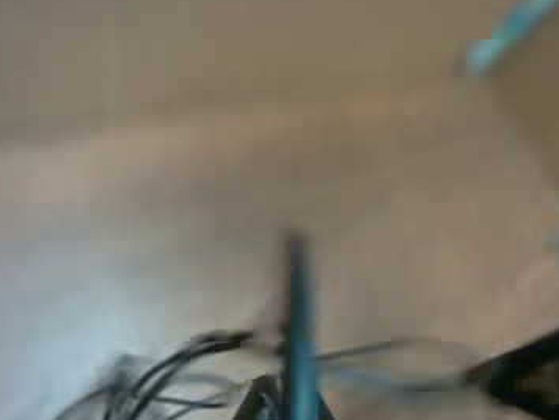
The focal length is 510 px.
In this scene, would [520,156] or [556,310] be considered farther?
[520,156]

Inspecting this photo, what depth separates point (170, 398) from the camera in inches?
18.76

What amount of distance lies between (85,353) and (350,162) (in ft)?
1.418

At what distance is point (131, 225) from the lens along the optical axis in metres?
0.543

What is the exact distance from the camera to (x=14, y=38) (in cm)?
43.0

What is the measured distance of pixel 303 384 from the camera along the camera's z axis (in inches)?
3.54

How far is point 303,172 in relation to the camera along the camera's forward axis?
2.235 ft

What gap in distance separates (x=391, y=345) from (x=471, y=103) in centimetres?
54.0

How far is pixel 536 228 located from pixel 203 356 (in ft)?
2.021

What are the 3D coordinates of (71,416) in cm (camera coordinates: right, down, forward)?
(-17.9, 17.7, 43.7)

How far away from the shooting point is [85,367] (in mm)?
460

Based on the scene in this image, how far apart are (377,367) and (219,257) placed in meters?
0.224

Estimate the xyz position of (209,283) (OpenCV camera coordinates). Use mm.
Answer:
(-75, 79, 548)

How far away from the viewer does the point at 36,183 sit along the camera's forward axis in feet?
1.717

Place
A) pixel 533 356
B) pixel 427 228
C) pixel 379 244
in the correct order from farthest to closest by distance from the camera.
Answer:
pixel 427 228 → pixel 379 244 → pixel 533 356

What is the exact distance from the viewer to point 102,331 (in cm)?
48.0

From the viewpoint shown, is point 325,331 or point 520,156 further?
point 520,156

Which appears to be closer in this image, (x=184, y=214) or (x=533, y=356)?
(x=533, y=356)

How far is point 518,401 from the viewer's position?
314 millimetres

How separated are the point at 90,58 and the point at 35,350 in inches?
10.72

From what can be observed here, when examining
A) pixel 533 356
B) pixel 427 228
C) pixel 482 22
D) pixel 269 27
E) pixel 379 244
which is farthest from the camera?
pixel 482 22

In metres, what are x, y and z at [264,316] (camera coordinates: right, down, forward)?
(-0.016, 0.117, 0.557)

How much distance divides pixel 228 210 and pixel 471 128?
522 mm
